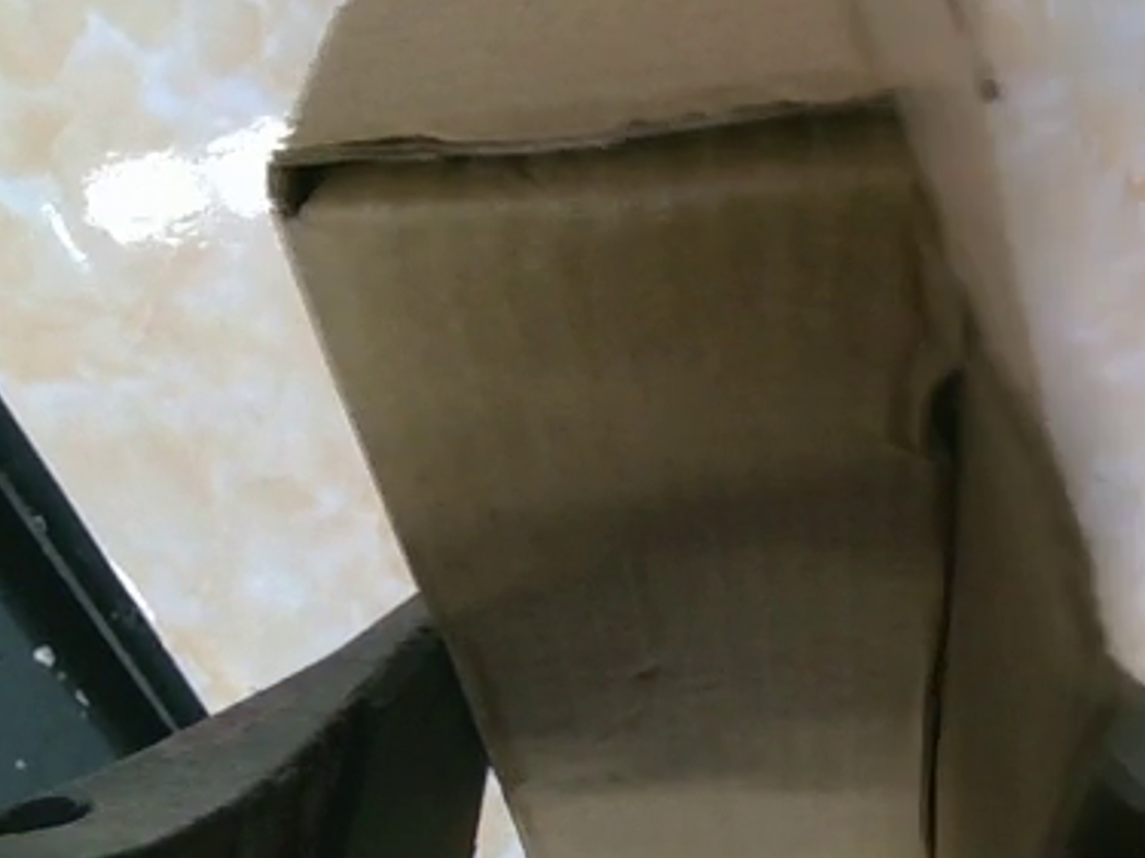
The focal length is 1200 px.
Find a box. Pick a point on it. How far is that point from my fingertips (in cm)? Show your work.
Where the fingertips would meet: pixel (718, 581), depth ≈ 14.9 cm
Box: pixel (603, 196), depth ≈ 8.4 cm
Ahead = object depth - fingertip depth = 8.4 - 14.9 = -6.5 cm
Right of the fingertips ≈ -0.6 cm
Down from the fingertips ≈ -3.6 cm
Straight-line distance = √(ahead² + right² + down²) = √((-6.5)² + (-0.6)² + (-3.6)²) = 7.5 cm
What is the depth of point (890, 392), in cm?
9.6
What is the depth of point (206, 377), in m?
0.21
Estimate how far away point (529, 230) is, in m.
0.09
